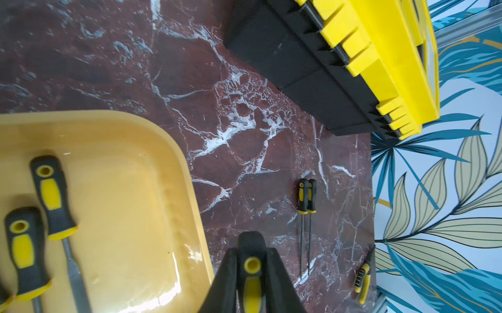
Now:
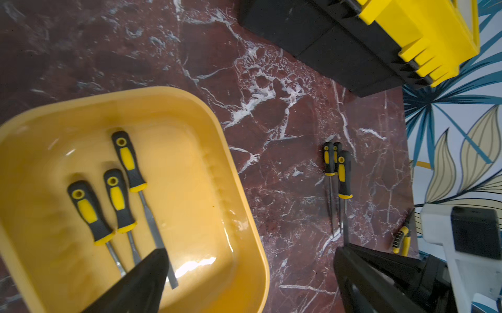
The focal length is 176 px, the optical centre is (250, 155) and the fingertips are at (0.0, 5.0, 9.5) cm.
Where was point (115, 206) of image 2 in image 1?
[17, 262]
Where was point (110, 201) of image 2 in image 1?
[11, 255]
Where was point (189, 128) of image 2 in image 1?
[148, 157]
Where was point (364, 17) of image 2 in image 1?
[351, 69]
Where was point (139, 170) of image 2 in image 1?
[68, 209]
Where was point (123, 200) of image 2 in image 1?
[33, 253]
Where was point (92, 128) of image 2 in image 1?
[7, 149]
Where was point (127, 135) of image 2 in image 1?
[57, 160]
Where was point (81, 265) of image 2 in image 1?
out of view
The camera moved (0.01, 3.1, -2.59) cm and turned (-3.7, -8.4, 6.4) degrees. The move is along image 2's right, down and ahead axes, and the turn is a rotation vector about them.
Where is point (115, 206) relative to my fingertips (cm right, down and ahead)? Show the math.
Match in image 1: (17, 262)
Lens distortion: small
Corrected for the turn = (17, 262) rotated by (3.7, 8.4, -6.4) degrees = (93, 252)
Shift in y = 252 - 206 = 46 px
Pixels from centre = 252 - 155 = 97 px
Depth = (focal length · move down - pixels from centre · move ahead) / shift = (176 · 3.1 - 97 · (-2.59)) / 46 = (545.6 - (-251.23)) / 46 = 796.83 / 46 = 17.3 cm
Right of the camera ≈ -13.3 cm
Down from the camera ≈ 4.7 cm
From the fingertips = (right, down, depth) - fingertips = (-13.3, 4.7, 17.3) - (0.0, 5.0, 9.5) = (-13.3, -0.3, 7.8) cm
Is that point where the fingertips would close? no
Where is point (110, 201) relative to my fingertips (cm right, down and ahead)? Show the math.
Match in image 1: (11, 255)
Lens distortion: small
Corrected for the turn = (11, 255) rotated by (3.7, 8.4, -6.4) degrees = (88, 247)
Shift in y = 247 - 201 = 46 px
Pixels from centre = 247 - 155 = 92 px
Depth = (focal length · move down - pixels from centre · move ahead) / shift = (176 · 3.1 - 92 · (-2.59)) / 46 = (545.6 - (-238.28)) / 46 = 783.88 / 46 = 17.0 cm
Right of the camera ≈ -13.5 cm
Down from the camera ≈ 4.1 cm
From the fingertips = (right, down, depth) - fingertips = (-13.5, 4.1, 17.0) - (0.0, 5.0, 9.5) = (-13.5, -0.9, 7.5) cm
Is that point where the fingertips would close? no
